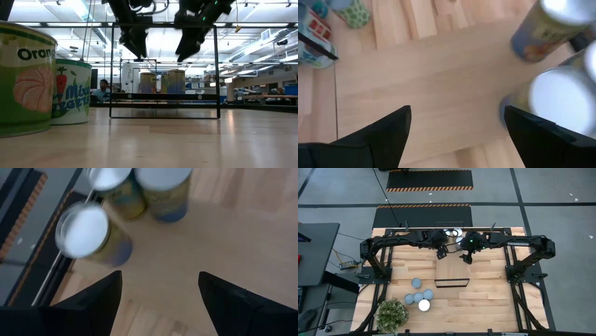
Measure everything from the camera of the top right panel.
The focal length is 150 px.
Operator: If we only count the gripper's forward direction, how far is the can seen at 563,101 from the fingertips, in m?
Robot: Approximately 0.030m.
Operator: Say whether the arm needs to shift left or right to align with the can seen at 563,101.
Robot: Right, I think.
